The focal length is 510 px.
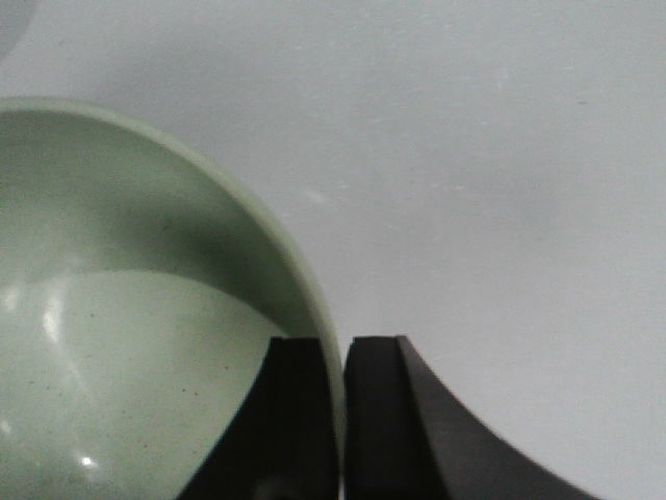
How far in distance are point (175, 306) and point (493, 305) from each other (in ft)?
0.390

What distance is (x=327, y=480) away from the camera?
0.235ft

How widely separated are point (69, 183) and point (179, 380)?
0.066m

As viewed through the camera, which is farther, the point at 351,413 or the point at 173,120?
the point at 173,120

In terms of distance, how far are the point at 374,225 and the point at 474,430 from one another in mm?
130

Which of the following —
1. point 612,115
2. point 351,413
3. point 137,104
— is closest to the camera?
point 351,413

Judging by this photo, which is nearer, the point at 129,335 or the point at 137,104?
the point at 129,335

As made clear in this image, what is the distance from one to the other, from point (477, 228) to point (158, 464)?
0.450 ft

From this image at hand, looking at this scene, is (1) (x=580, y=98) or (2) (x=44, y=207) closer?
(2) (x=44, y=207)

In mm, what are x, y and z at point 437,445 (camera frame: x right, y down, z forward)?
(16, 31, 76)

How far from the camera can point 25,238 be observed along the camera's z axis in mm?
152

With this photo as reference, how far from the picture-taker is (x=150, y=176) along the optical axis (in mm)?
147

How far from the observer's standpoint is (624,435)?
194 millimetres

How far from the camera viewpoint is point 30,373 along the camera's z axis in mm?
154

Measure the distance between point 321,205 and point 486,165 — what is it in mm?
67

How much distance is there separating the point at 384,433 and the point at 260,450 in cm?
2.1

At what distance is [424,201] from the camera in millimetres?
202

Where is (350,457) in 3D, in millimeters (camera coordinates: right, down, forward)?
(3, 34, 81)

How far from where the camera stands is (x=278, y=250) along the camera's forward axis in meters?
0.170

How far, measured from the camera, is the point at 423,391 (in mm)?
90

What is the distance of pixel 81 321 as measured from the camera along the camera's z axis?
158 millimetres

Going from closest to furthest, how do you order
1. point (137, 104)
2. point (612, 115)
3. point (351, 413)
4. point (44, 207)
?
point (351, 413) < point (44, 207) < point (612, 115) < point (137, 104)

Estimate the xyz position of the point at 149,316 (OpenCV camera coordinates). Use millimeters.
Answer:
(-55, 24, 158)
